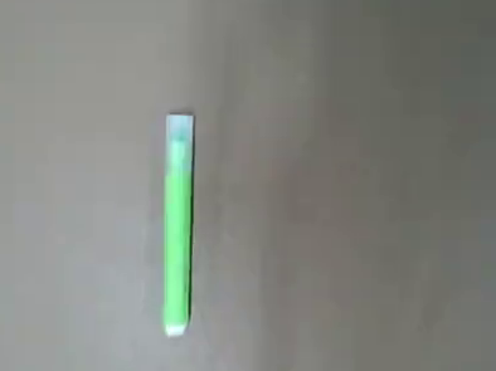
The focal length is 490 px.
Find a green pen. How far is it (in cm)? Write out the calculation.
Position in the image: (176, 225)
Edges: (176, 336), (180, 113)
Apparent size = sqrt((180 - 176)^2 + (336 - 113)^2) = 223 px
True size ≈ 13.7 cm
Depth = focal length * true size / apparent size = 490 * 13.7 / 223 = 30.1 cm
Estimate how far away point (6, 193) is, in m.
0.30
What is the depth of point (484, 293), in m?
0.30
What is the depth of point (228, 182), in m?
0.29
